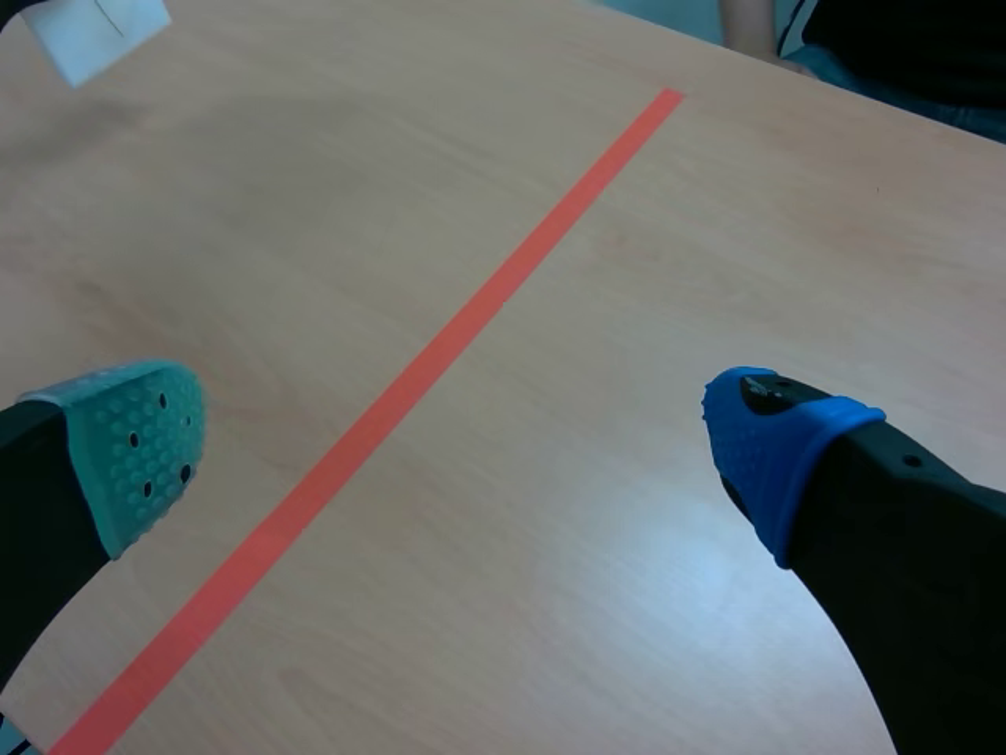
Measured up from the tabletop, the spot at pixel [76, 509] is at 226 millimetres.
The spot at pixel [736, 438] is 222 millimetres above the tabletop.
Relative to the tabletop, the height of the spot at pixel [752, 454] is 224 millimetres.
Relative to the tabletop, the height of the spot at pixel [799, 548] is 222 millimetres.
